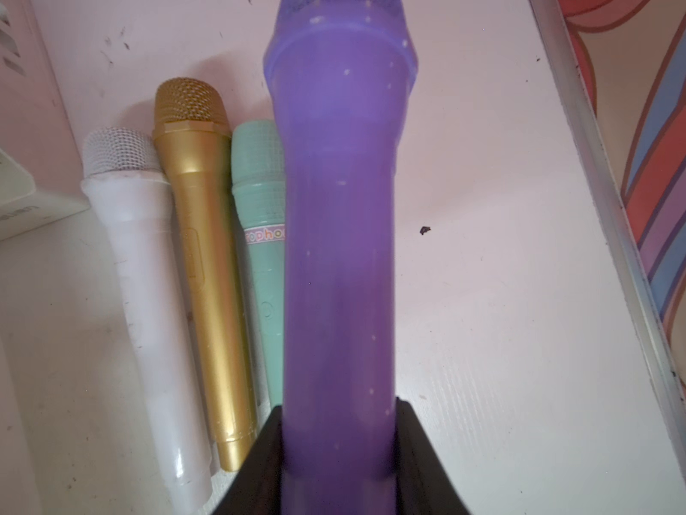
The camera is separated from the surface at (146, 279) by 17.7 cm.
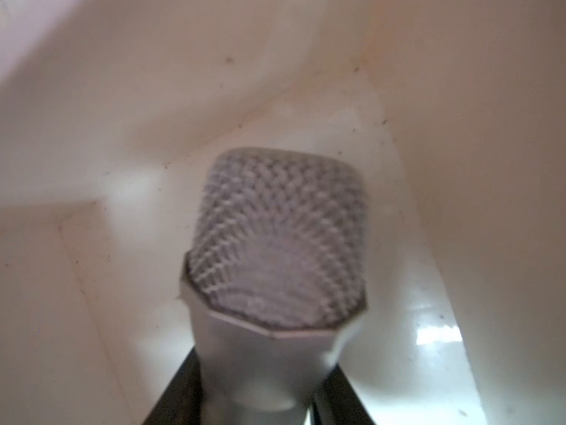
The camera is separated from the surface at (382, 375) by 10.5 cm.
